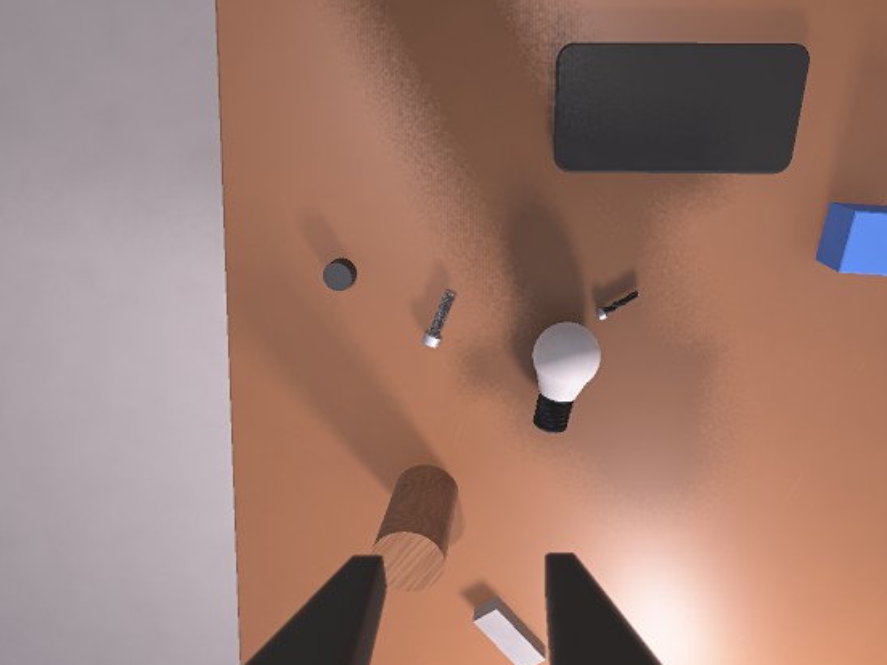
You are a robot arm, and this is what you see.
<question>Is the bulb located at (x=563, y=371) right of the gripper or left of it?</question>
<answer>Right</answer>
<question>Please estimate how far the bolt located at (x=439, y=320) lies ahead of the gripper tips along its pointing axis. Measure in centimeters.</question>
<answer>Approx. 32 cm</answer>
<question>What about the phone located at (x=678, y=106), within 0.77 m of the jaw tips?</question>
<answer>Yes</answer>
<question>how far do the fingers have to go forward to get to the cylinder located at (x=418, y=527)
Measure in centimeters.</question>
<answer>Approx. 24 cm</answer>
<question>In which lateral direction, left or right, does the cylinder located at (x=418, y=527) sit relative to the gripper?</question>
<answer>Left</answer>
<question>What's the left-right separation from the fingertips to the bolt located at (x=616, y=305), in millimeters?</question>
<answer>Right 81 mm</answer>
